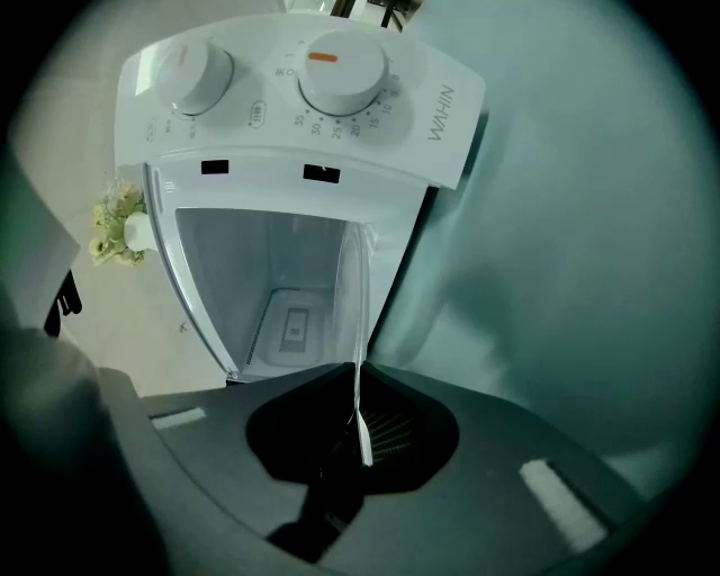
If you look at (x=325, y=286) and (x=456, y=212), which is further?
(x=325, y=286)

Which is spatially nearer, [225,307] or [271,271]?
[225,307]

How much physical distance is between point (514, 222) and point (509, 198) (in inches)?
0.54

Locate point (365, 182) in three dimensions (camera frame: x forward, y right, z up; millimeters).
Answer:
(109, 3, 70)

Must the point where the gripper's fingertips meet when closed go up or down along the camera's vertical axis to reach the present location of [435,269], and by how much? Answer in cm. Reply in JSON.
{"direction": "up", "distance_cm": 6.4}

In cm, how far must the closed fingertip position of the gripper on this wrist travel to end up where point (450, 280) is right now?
9.5

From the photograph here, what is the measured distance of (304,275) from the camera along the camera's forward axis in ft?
1.500

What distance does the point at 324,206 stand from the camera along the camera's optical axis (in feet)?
0.385

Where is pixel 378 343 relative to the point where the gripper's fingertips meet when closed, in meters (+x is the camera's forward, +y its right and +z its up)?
(0.120, 0.032, -0.030)

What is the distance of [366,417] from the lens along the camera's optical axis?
0.307 ft

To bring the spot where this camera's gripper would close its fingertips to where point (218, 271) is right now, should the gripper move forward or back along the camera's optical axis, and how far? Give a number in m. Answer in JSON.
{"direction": "forward", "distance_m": 0.077}

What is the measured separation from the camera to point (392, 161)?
0.300 ft

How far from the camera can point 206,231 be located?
5.85 inches

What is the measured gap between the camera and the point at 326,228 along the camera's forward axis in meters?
0.398

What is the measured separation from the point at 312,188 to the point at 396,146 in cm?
6.3

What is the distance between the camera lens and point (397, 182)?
0.110m

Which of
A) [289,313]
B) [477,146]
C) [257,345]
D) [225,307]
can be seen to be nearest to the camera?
[477,146]

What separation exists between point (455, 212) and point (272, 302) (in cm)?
44.1

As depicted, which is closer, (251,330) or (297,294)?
(251,330)

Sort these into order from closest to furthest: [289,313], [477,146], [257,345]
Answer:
[477,146], [257,345], [289,313]

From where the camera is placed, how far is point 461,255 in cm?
11.1

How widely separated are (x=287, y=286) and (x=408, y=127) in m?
0.467

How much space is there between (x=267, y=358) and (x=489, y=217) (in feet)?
1.280

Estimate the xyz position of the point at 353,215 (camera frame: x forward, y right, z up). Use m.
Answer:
(0.122, -0.005, 0.050)

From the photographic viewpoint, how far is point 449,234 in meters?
0.111

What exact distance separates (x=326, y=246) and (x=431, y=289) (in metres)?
0.340

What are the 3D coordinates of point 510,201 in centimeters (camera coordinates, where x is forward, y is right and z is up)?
(6.6, 7.7, 4.2)
